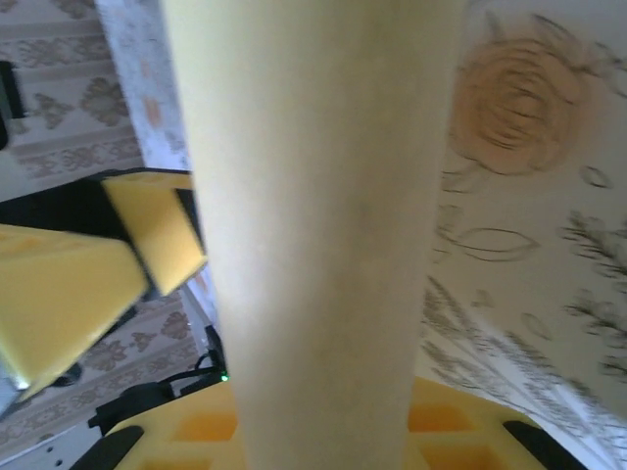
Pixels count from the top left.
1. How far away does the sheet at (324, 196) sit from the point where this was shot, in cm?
3.7cm
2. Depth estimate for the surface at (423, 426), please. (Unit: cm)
6.6cm
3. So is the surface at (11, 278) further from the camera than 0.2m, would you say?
no
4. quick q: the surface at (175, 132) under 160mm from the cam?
no
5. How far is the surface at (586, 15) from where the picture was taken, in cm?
6.0cm
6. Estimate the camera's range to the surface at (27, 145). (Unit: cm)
51.7cm
